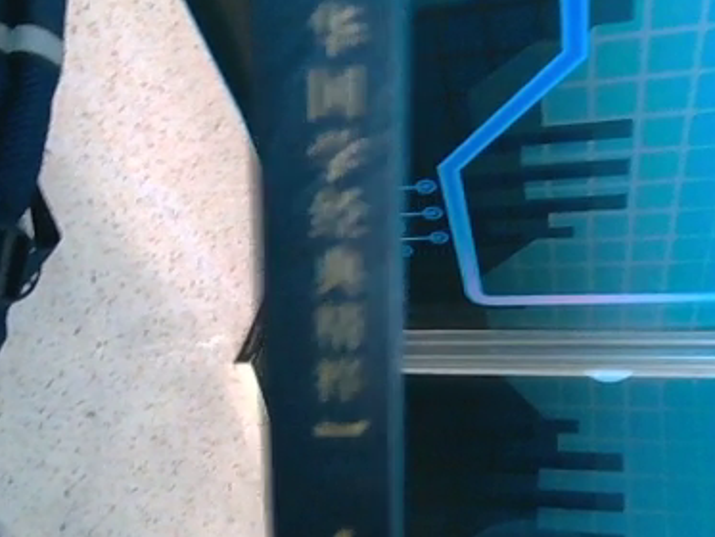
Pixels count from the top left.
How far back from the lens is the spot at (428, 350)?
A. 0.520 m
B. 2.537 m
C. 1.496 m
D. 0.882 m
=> D
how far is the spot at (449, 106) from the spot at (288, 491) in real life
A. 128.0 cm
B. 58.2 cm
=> B
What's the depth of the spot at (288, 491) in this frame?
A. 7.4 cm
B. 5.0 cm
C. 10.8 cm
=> B
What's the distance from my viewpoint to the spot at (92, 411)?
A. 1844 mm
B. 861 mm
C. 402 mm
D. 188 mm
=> C
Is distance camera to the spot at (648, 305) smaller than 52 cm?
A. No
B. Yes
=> A
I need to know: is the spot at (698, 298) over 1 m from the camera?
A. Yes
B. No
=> B
